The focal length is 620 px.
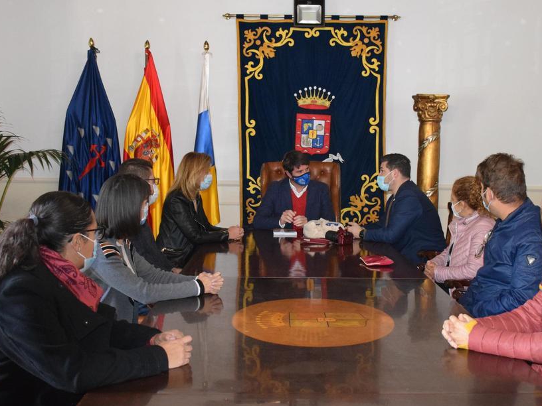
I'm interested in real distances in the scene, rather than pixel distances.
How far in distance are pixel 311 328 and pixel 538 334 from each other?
687mm

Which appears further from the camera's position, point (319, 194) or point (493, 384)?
point (319, 194)

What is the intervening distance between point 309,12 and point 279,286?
12.5 ft

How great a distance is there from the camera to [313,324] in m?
2.04

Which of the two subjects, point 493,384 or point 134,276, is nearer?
point 493,384

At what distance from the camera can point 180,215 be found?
3893mm

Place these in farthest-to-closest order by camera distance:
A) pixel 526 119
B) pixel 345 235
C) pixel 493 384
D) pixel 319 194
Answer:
pixel 526 119 → pixel 319 194 → pixel 345 235 → pixel 493 384

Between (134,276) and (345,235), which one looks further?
(345,235)

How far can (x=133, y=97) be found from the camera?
595 cm

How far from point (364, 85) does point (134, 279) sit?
155 inches

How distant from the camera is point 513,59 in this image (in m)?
5.77

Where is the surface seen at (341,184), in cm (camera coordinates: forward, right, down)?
(587, 66, -17)

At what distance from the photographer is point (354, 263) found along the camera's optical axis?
10.5 ft

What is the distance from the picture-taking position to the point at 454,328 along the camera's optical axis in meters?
1.81

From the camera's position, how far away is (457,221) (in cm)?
346

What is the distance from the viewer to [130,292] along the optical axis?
2.39 meters

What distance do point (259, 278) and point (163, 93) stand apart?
3.60m

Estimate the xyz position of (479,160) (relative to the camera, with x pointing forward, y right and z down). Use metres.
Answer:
(5.87, 2.00, -0.41)

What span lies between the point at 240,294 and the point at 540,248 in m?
1.21

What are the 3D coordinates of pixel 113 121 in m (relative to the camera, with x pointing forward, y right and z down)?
(5.75, -1.41, -0.74)

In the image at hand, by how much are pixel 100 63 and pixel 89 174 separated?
109cm

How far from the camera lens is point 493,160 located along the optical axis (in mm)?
2599

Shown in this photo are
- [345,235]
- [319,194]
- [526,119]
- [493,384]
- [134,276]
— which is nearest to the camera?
[493,384]
